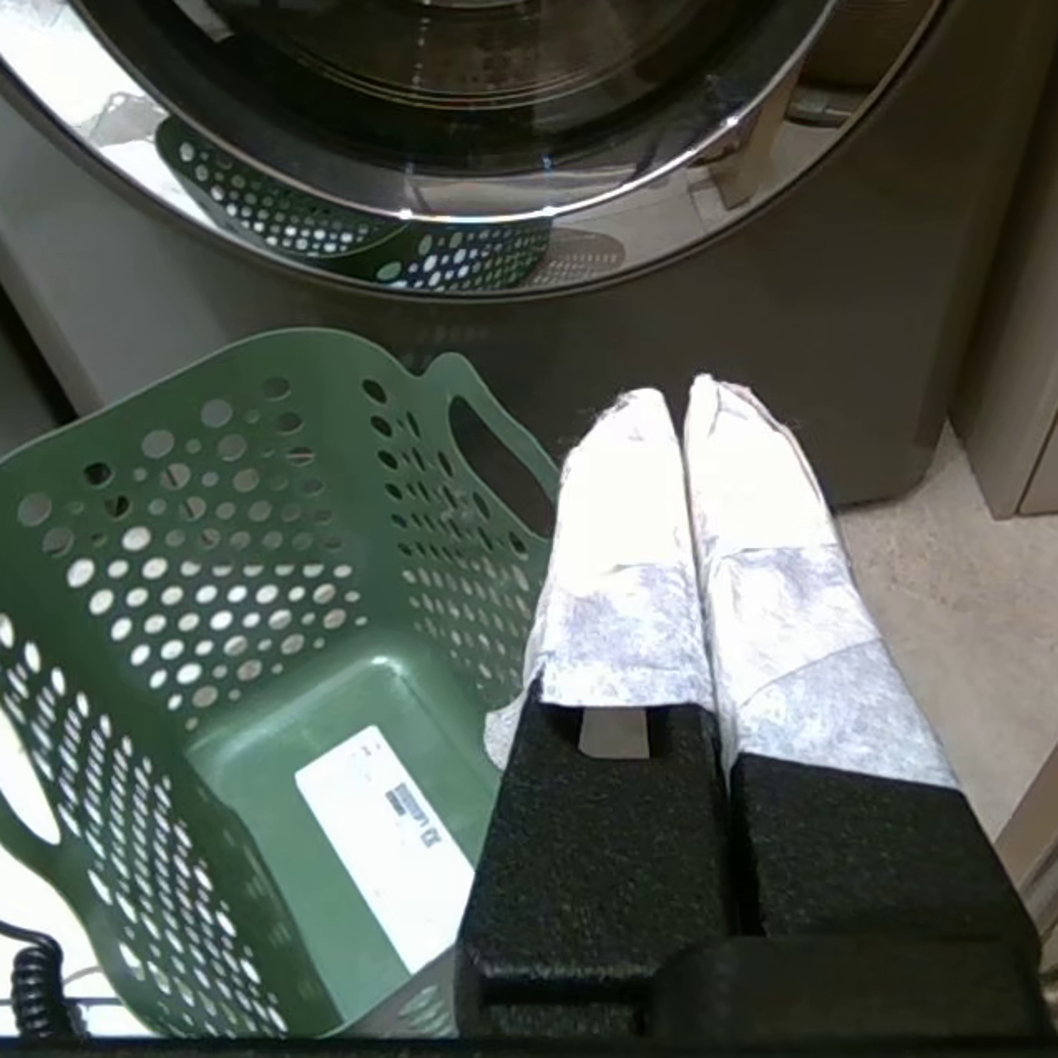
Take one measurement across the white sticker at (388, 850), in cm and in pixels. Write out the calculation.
Real size: about 6.8 cm
Edges: (350, 874), (439, 819)
Apparent size = sqrt((439 - 350)^2 + (874 - 819)^2) = 105 px
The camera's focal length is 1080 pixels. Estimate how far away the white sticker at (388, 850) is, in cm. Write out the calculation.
Depth = focal length * real size / apparent size = 1080 * 6.8 / 105 = 69.9 cm
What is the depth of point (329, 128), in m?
0.580
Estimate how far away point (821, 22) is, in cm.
54.6
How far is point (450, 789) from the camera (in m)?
0.752
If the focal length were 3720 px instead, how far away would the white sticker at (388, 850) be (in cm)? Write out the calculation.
Depth = focal length * real size / apparent size = 3720 * 6.8 / 105 = 240.9 cm
